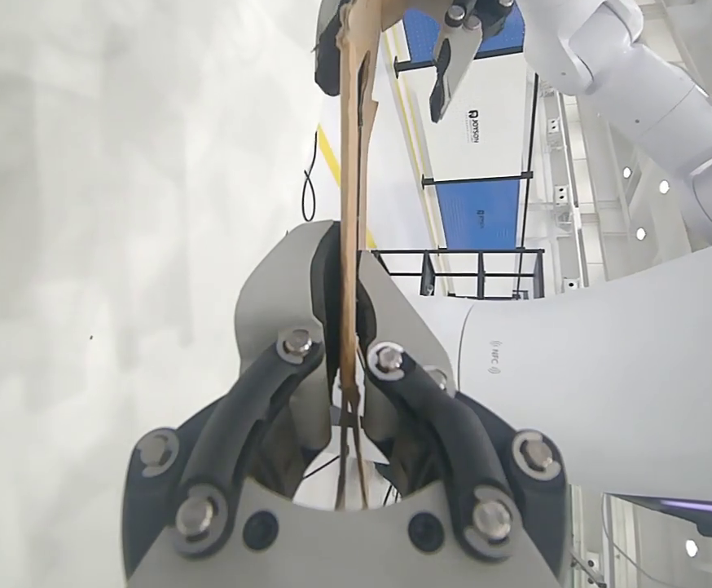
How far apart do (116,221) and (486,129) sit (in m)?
3.938

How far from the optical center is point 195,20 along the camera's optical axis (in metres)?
0.294

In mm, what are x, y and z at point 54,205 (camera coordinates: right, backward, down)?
(-167, -203, -48)

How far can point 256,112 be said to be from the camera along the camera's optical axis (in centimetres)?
39.0

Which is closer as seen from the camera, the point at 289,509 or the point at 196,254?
the point at 289,509

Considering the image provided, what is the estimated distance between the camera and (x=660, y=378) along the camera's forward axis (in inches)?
13.71

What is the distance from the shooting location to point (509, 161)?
3.856 m

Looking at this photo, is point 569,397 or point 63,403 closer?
point 63,403

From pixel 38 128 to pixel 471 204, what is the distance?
14.989ft

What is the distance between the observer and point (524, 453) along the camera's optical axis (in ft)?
0.245

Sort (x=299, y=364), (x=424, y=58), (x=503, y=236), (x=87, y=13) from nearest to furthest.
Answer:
(x=299, y=364), (x=87, y=13), (x=424, y=58), (x=503, y=236)

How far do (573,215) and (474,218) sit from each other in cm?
140.4

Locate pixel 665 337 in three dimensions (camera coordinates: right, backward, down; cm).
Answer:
(28.5, -35.9, 4.0)

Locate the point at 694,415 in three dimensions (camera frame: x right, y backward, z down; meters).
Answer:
(0.280, -0.322, 0.101)

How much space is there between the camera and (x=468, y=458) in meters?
0.070

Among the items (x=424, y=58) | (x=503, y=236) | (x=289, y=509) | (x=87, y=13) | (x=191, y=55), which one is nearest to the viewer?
(x=289, y=509)

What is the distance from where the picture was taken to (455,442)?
2.87 inches

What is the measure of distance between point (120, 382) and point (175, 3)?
0.928 feet

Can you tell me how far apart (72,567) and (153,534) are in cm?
24.3

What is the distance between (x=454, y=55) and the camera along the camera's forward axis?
0.593 ft

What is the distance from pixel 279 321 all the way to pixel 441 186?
14.710 feet

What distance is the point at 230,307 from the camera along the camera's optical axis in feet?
1.214

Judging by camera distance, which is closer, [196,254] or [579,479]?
[196,254]
